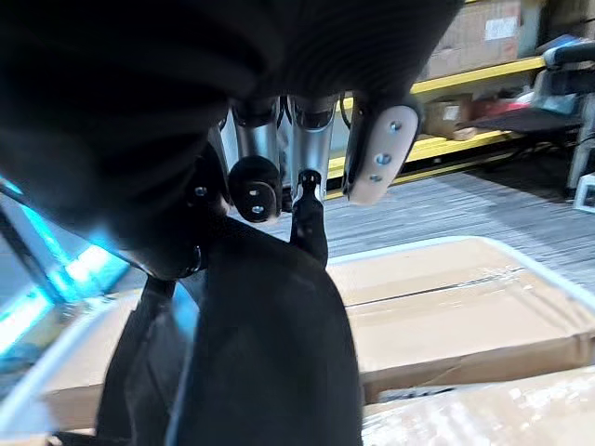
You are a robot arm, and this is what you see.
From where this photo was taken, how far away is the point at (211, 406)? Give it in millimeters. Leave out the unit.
62
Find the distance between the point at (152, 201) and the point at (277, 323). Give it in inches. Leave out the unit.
1.7
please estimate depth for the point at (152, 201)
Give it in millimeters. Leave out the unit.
67
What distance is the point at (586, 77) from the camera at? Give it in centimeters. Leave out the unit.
92.8
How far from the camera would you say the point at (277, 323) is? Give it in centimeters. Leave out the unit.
7.3
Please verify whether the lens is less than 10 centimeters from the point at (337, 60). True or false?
true
